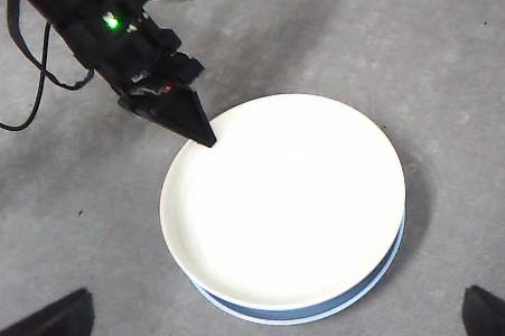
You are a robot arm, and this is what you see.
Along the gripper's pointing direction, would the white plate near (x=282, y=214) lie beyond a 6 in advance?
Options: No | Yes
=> Yes
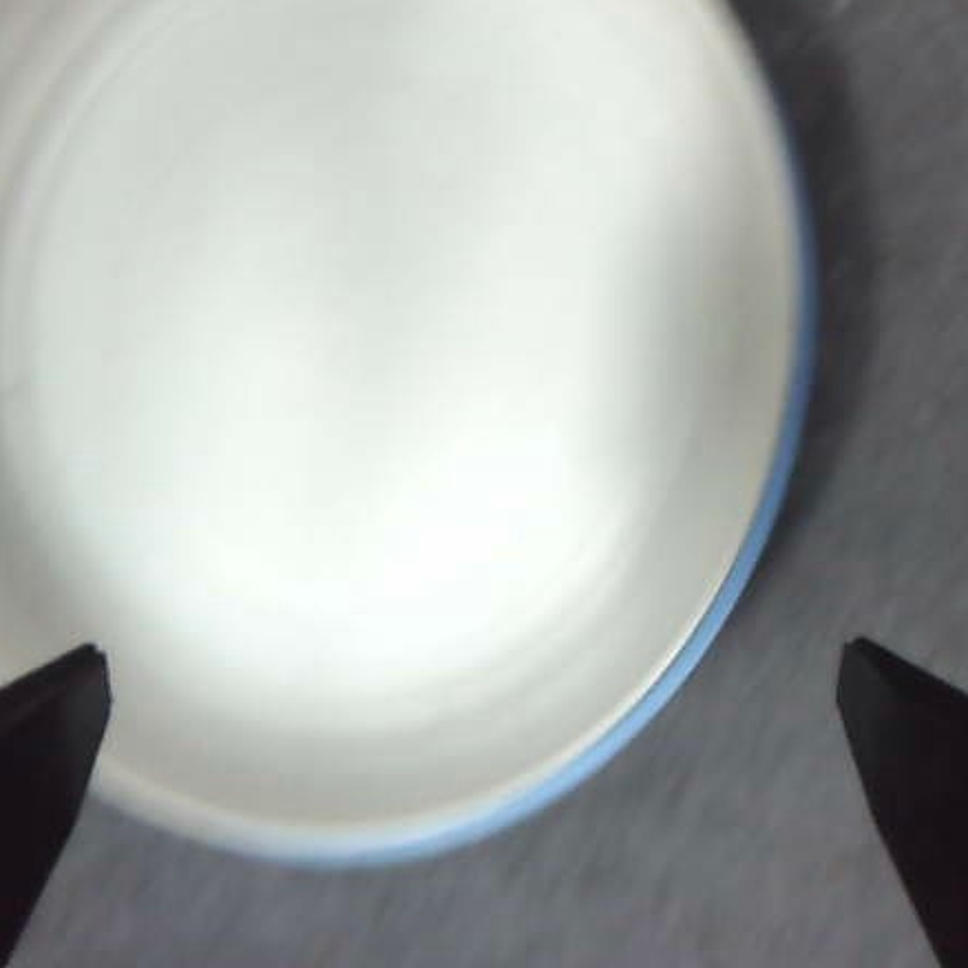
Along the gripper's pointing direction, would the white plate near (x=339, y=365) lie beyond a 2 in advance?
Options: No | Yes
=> Yes
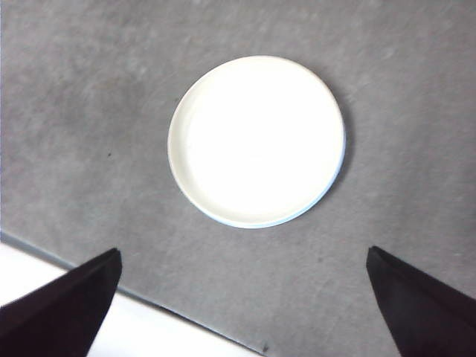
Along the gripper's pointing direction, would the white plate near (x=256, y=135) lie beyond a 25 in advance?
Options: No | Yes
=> No
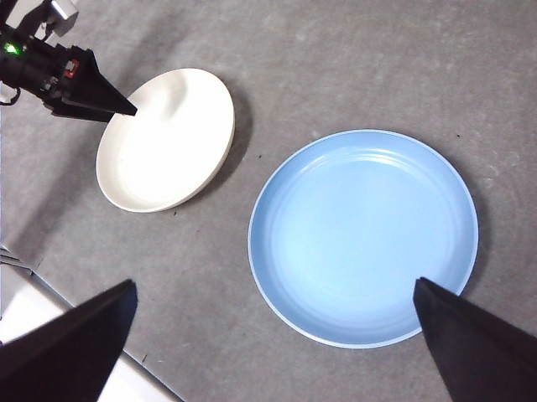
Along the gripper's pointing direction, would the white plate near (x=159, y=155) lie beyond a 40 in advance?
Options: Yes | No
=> No
